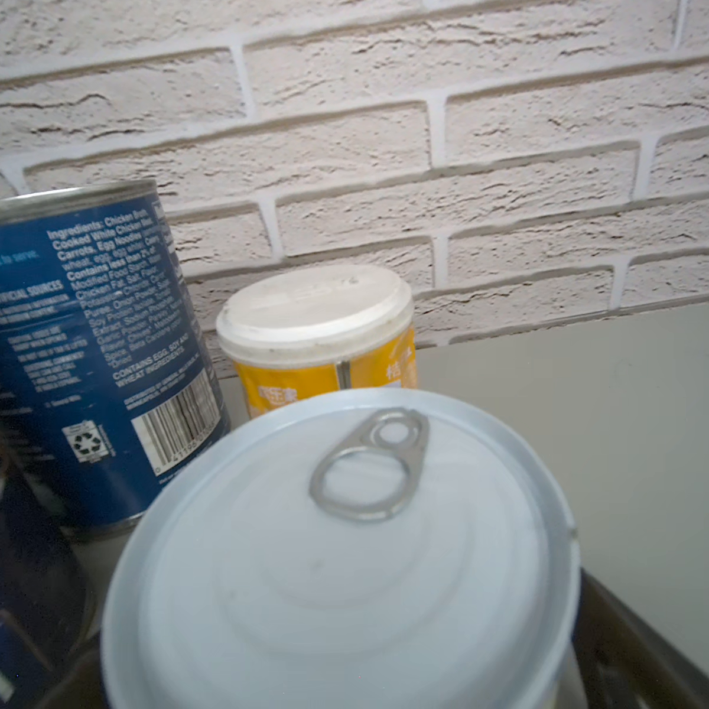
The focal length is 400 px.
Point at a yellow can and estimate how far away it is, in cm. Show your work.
Pixel: (313, 331)
Edge pixels: (225, 353), (411, 319)
Apparent size = √((411 - 225)² + (353 - 319)²) = 189 px
Physical size ≈ 5.8 cm
Depth = focal length × physical size / apparent size = 400 × 5.8 / 189 = 12.3 cm
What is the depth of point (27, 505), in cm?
11.4
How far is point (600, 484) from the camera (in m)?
0.146
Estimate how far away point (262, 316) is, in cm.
12.2
